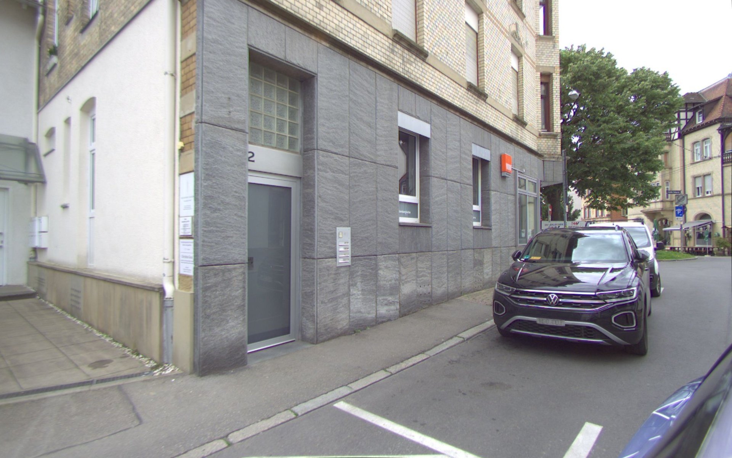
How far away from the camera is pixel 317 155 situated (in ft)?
17.0

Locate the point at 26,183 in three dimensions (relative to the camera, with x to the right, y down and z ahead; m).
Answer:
(-7.99, -0.94, 9.05)

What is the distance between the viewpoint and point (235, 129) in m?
4.20

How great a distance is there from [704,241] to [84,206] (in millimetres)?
48055

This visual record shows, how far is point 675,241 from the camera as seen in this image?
39254mm

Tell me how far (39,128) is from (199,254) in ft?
27.5

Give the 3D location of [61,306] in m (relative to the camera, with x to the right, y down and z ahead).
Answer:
(-5.55, 1.46, 7.01)

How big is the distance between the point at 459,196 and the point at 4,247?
10.5 meters

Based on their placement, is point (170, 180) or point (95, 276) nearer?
point (170, 180)

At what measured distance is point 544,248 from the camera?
6.86m

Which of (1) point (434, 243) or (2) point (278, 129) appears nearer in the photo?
(2) point (278, 129)

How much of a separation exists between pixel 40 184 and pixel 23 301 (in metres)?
2.84

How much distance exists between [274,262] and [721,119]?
4475 cm

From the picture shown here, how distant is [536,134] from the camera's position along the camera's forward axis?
42.7 ft

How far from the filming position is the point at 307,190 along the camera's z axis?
5.23 m

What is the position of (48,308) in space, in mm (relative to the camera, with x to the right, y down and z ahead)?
(-5818, 1496, 7036)

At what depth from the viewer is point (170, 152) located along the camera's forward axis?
14.0 feet

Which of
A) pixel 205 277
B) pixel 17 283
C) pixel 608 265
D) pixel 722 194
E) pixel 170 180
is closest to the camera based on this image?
pixel 205 277

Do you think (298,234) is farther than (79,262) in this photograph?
No

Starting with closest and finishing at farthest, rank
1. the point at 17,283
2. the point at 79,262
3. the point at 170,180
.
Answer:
the point at 170,180
the point at 79,262
the point at 17,283

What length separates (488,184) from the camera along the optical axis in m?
9.74

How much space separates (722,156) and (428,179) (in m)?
40.8

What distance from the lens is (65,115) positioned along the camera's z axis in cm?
751
